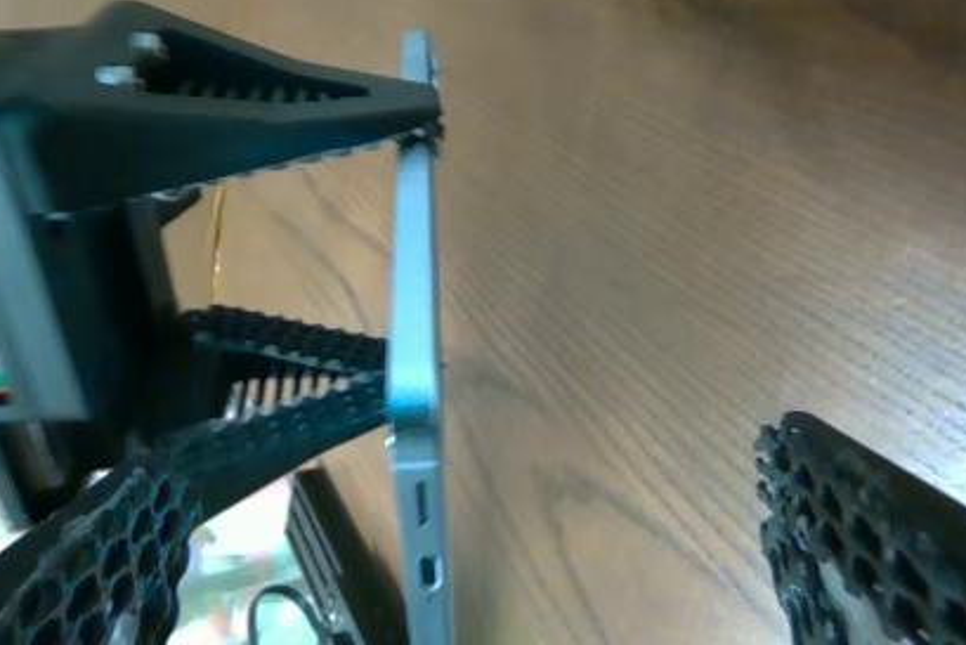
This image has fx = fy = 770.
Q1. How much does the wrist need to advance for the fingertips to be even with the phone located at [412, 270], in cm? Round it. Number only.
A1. 4

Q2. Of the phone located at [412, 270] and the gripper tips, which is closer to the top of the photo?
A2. the phone located at [412, 270]

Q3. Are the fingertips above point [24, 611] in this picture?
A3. yes

